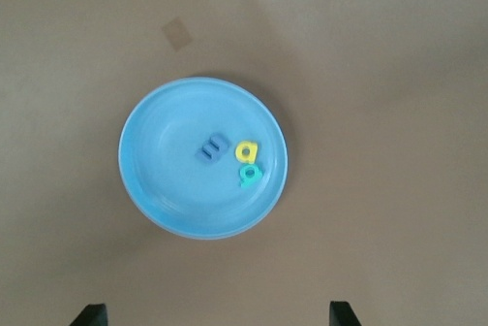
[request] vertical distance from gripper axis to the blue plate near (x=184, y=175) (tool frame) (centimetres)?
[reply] Up by 2.6 cm
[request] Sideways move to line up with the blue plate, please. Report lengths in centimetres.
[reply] Left by 6.4 cm
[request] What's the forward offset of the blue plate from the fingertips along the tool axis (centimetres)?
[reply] Approx. 30.6 cm
